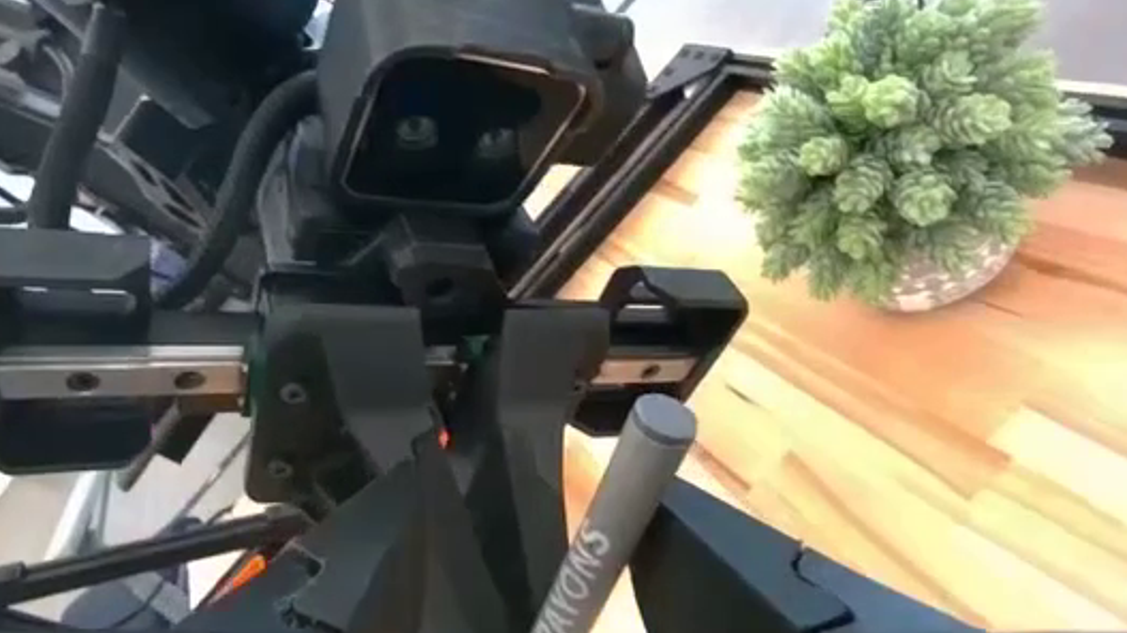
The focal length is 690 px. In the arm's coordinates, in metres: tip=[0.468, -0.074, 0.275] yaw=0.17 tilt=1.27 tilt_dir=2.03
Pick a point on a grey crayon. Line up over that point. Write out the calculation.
Grey crayon: at (591, 557)
Where the gripper would land: below the picture
Gap right in the picture ≈ 0.007 m
Gap up in the picture ≈ -0.015 m, ignoring height (the point only appears above the landing spot because of the viewpoint)
Picture right, in the arm's axes = (cos(yaw), sin(yaw)) = (cos(0.17), sin(0.17)) = (0.986, 0.169)
Picture up, in the arm's axes = (-sin(yaw), cos(yaw)) = (-0.169, 0.986)
Move = gap right × picture right + gap up × picture up = 0.007 × (0.986, 0.169) + (-0.015) × (-0.169, 0.986) = (0.009, -0.014) m
New position = tip + move = (0.468, -0.074) + (0.009, -0.014) = (0.477, -0.088) m
Distance to move = √(0.009² + (-0.014)²) = 0.017 m
Lined up to begin with (within 0.02 m)? 0.017 < 0.02, so yes
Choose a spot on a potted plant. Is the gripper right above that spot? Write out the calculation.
Potted plant: at (912, 129)
Where the gripper would land: below the picture
Gap right in the picture ≈ 0.103 m
Gap up in the picture ≈ 0.211 m
Picture right, in the arm's axes = (cos(yaw), sin(yaw)) = (cos(0.17), sin(0.17)) = (0.986, 0.169)
Picture up, in the arm's axes = (-sin(yaw), cos(yaw)) = (-0.169, 0.986)
Move = gap right × picture right + gap up × picture up = 0.103 × (0.986, 0.169) + 0.211 × (-0.169, 0.986) = (0.066, 0.225) m
New position = tip + move = (0.468, -0.074) + (0.066, 0.225) = (0.534, 0.151) m
Distance to move = √(0.066² + 0.225²) = 0.234 m
Lined up (within 0.02 m)? 0.234 ≥ 0.02, so no
